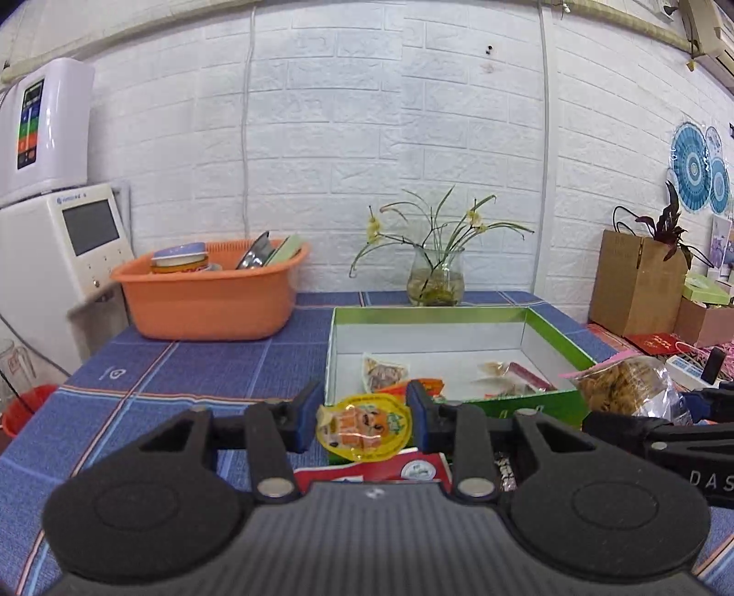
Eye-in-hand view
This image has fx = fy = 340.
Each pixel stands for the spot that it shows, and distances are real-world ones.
Q1. What's the length of the vector from pixel (227, 281) to pixel (329, 204)?
A1. Pixel (227, 281) and pixel (329, 204) are 31.3 centimetres apart.

Q2. What's the length of the vector from pixel (194, 327) to pixel (435, 255)?
A2. Pixel (194, 327) and pixel (435, 255) are 42.7 centimetres apart.

Q3. What's the length of the vector from pixel (301, 206) to pixel (455, 247)?
A3. Pixel (301, 206) and pixel (455, 247) are 31.5 centimetres apart.

